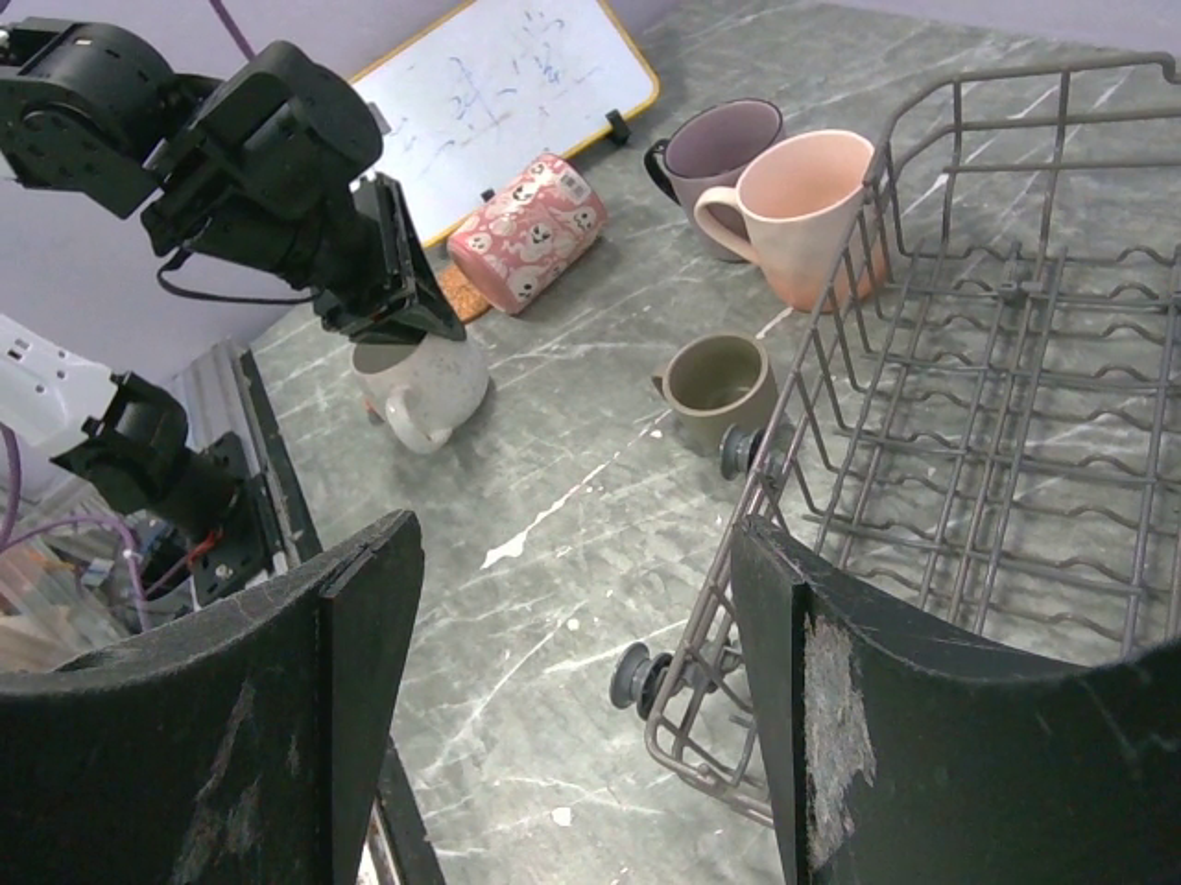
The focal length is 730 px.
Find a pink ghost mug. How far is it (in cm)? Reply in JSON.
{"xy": [526, 235], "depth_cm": 59.3}
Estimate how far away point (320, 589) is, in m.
0.10
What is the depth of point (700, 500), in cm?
45.7
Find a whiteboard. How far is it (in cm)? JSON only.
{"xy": [506, 82], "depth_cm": 74.3}
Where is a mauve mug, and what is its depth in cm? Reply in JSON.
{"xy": [715, 146], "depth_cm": 56.5}
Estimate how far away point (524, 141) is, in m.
0.73
